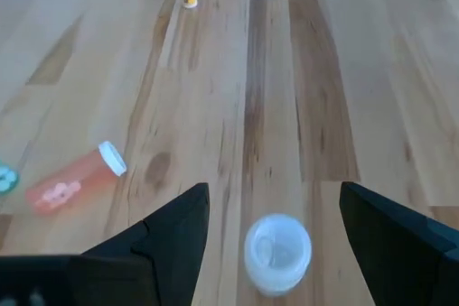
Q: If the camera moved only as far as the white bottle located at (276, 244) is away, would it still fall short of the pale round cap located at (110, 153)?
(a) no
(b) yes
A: b
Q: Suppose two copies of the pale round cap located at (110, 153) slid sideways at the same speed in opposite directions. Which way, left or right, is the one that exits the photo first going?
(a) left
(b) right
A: a
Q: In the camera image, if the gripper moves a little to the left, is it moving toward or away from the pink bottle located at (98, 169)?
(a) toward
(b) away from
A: a
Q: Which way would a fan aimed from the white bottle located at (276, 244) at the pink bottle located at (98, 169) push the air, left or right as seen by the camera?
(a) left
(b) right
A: a
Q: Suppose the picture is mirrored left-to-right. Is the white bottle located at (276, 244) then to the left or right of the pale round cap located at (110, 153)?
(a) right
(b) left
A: b
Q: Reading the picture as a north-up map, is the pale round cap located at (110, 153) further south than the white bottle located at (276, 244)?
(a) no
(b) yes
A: a
